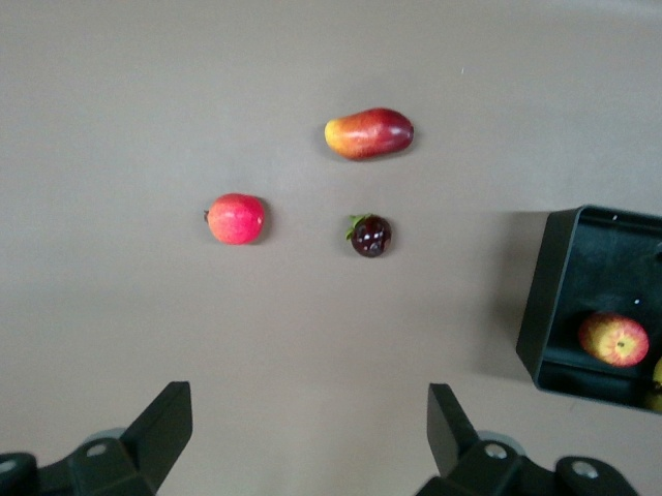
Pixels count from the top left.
**Still short of the small dark maroon fruit after the jaws advance 31 inches straight ahead? Return a boolean.**
False

**Figure out whether the small dark maroon fruit lies left or right of the hand. Answer in a sentence.**
The small dark maroon fruit lies to the gripper's right.

